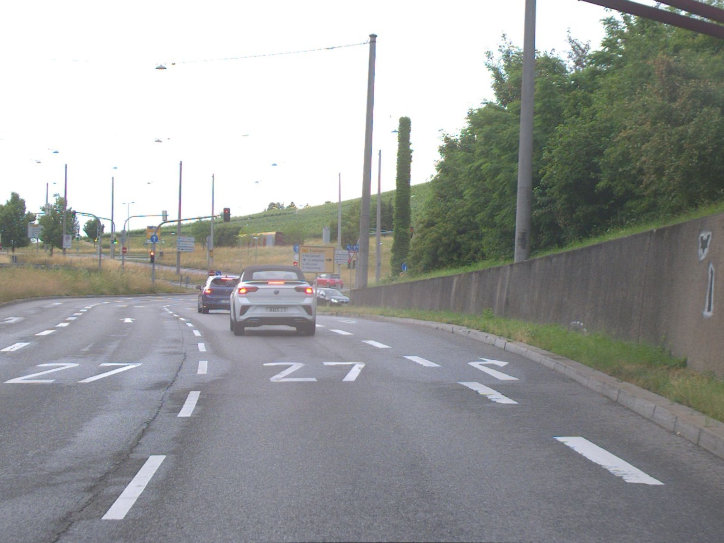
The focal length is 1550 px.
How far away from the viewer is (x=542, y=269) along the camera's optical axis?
1352 inches

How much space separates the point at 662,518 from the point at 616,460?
109 inches

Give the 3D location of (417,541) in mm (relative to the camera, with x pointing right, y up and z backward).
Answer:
(303, -1450, -8389)

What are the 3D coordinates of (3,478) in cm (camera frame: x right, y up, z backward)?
(-248, -142, -1076)

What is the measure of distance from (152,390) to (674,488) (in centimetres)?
875

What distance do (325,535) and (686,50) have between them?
2609cm

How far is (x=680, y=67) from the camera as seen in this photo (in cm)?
2805

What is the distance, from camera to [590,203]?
37.4 metres

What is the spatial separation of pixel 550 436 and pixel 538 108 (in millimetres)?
24250

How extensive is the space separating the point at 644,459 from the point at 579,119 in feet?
90.3

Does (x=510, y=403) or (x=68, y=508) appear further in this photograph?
(x=510, y=403)

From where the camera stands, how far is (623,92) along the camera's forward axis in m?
34.7

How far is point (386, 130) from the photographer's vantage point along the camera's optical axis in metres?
67.8

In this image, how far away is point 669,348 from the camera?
21002 mm

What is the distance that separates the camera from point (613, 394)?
1754 centimetres

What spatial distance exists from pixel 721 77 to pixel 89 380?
14.3 meters

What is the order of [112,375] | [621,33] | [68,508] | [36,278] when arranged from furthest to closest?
[36,278] → [621,33] → [112,375] → [68,508]

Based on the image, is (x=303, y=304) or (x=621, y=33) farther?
(x=621, y=33)

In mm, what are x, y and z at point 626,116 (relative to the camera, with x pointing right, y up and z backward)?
(5116, 2996, -29986)

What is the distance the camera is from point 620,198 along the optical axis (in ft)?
117

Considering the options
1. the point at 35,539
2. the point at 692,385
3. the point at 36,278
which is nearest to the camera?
the point at 35,539

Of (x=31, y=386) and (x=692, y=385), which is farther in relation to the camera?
(x=31, y=386)

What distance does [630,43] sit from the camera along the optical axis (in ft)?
130
